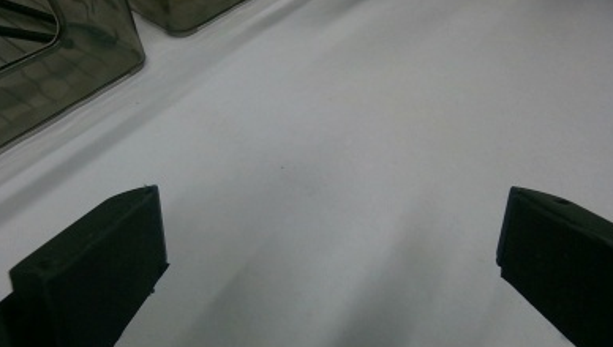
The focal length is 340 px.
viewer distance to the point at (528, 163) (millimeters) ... 166
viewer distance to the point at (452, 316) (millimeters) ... 121
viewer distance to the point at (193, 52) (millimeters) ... 189
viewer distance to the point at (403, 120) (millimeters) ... 174
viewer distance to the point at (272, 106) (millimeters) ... 171
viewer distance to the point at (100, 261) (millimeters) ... 64
